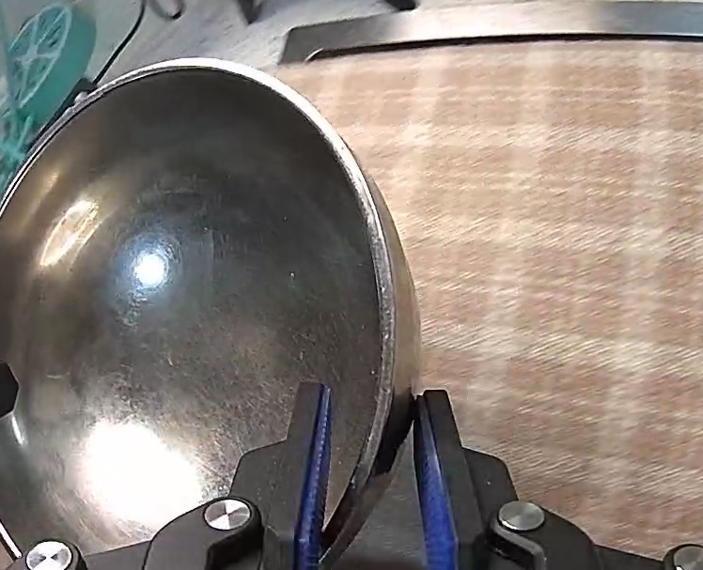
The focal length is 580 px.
depth of the spot at x=251, y=529 (mm): 77
range to the spot at x=27, y=331 (mm): 166
estimated depth of the spot at x=78, y=391 (mm): 163
lens-to-spot at x=259, y=370 distance (mm): 150
the spot at x=168, y=348 depth estimate (mm): 161
the spot at x=74, y=130 distance from viewpoint (mm): 156
the spot at x=274, y=437 depth value (mm): 145
